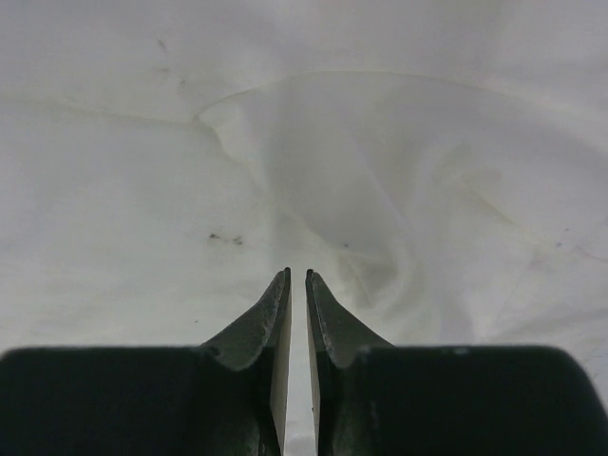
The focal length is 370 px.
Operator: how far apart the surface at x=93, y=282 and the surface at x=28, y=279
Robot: 1.0 in.
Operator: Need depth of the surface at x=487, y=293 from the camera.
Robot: 8.4 in.
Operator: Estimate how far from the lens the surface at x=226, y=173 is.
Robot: 6.3 in.
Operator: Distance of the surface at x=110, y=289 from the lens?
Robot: 6.7 in.
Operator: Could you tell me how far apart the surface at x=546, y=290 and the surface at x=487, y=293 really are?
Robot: 1.6 in.
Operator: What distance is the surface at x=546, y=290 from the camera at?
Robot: 8.7 in.
